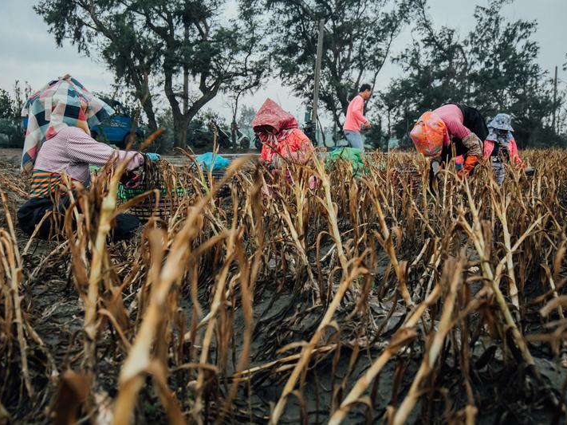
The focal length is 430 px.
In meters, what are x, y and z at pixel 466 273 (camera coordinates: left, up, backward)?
(-0.46, -0.15, -1.07)

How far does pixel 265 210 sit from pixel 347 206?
0.86 metres

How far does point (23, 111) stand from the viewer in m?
2.66

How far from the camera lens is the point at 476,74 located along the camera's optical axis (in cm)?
2331

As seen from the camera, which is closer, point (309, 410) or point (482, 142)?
point (309, 410)

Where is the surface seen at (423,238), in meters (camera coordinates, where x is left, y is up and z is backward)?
(-0.61, -0.12, -1.89)

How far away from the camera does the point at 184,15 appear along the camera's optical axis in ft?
53.9

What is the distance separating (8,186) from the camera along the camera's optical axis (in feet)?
11.7

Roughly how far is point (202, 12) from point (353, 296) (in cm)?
1763

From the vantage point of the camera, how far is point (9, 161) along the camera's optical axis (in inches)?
318

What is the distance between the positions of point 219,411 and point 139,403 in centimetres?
15

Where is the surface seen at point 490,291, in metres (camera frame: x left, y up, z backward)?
(-0.49, -0.19, -1.01)

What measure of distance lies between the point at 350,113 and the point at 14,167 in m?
5.41

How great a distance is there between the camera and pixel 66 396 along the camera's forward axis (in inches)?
17.2

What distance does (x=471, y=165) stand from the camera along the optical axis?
9.33 ft

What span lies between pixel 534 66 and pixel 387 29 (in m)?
8.94

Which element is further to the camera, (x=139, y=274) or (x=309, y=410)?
(x=139, y=274)

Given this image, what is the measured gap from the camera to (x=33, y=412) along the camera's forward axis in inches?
32.9

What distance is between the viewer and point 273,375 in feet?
3.57

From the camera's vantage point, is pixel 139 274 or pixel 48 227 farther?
pixel 48 227

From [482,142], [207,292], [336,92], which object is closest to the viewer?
[207,292]

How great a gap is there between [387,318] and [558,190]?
2.38 meters

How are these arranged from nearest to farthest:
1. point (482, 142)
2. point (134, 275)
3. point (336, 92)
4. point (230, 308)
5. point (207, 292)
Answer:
point (230, 308) → point (134, 275) → point (207, 292) → point (482, 142) → point (336, 92)
